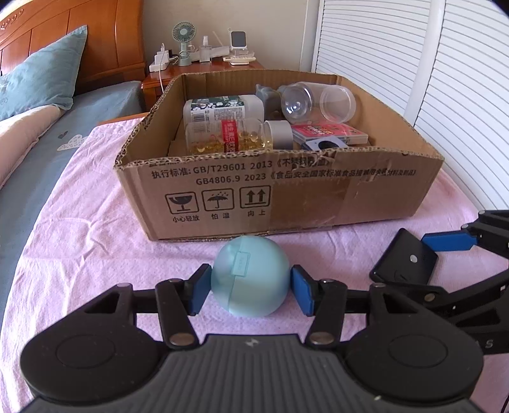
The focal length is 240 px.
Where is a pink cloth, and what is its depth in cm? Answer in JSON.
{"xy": [80, 241], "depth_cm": 17.4}
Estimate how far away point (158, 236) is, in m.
0.17
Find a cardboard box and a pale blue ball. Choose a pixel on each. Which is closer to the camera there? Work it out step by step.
Cardboard box: at (318, 194), depth ≈ 15.7 cm
Pale blue ball: at (251, 280), depth ≈ 13.1 cm
Depths: 13.1 < 15.7
Closer to the camera: pale blue ball
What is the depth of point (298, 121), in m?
0.25
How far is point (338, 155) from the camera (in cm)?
13.5
